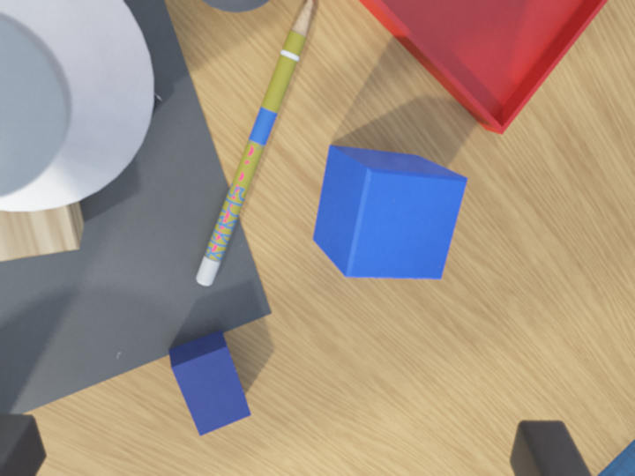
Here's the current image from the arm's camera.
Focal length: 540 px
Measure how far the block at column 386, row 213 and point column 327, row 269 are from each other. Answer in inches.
3 inches
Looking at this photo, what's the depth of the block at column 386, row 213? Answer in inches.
9 inches
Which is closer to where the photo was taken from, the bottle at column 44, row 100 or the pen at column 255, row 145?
the bottle
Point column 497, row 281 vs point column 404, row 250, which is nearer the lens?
point column 404, row 250
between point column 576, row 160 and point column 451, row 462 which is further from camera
point column 451, row 462
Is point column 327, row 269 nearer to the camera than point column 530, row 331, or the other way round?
point column 327, row 269
